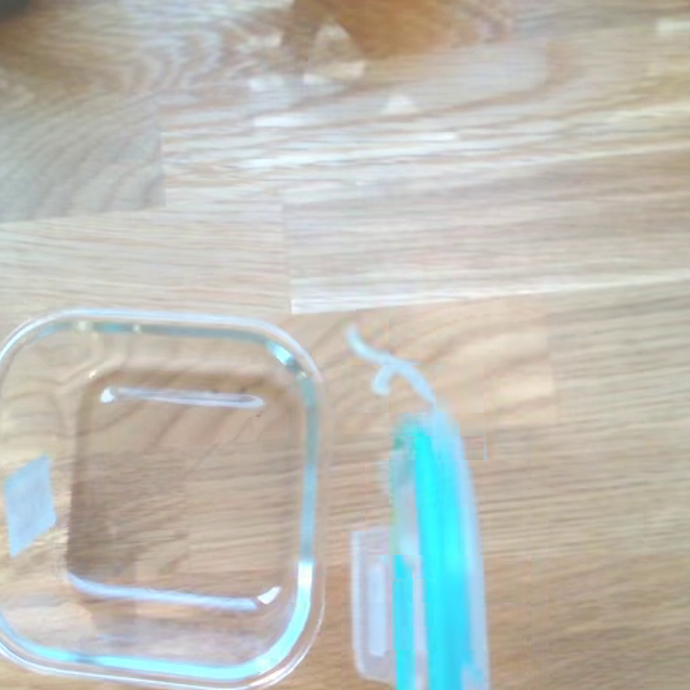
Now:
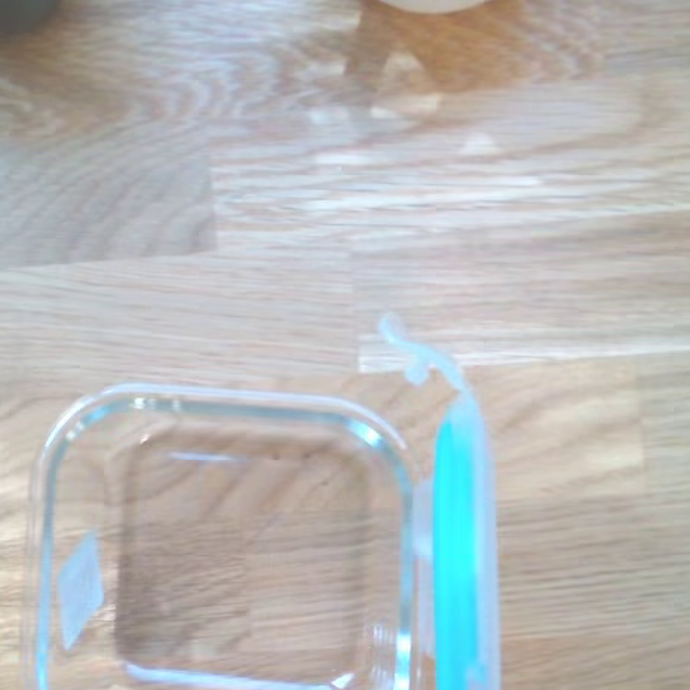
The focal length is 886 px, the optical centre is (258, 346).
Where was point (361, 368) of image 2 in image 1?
[292, 310]
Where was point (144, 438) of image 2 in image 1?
[93, 373]
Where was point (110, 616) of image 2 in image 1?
[63, 539]
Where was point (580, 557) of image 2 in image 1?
[496, 483]
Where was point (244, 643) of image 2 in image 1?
[183, 564]
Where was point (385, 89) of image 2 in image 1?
[316, 58]
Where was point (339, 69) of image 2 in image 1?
[275, 41]
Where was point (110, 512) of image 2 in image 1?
[65, 444]
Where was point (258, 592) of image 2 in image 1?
[197, 517]
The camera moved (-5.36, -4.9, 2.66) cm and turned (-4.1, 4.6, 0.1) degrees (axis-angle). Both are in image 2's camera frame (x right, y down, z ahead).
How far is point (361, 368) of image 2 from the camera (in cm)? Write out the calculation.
In image 1: (292, 310)
Lens distortion: small
With the camera's turn undone = (292, 310) rotated by (4.1, -4.6, -0.1) degrees = (221, 246)
Parallax in x = 221 - 361 = -140 px
Pixels from centre = 221 - 258 = -37 px
Depth = (focal length · move right - pixels from centre · move ahead) / parallax = (886 · (-5.36) - (-37) · 2.66) / (-140) = (-4748.96 - (-98.42)) / (-140) = -4650.54 / (-140) = 33.2 cm
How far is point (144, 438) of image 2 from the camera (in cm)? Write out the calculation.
In image 1: (93, 373)
Lens distortion: small
With the camera's turn undone = (93, 373) rotated by (4.1, -4.6, -0.1) degrees = (18, 310)
Parallax in y = 310 - 438 = -128 px
Pixels from centre = 310 - 346 = -36 px
Depth = (focal length · move down - pixels from centre · move ahead) / parallax = (886 · (-4.9) - (-36) · 2.66) / (-128) = (-4341.4 - (-95.76)) / (-128) = -4245.64 / (-128) = 33.2 cm
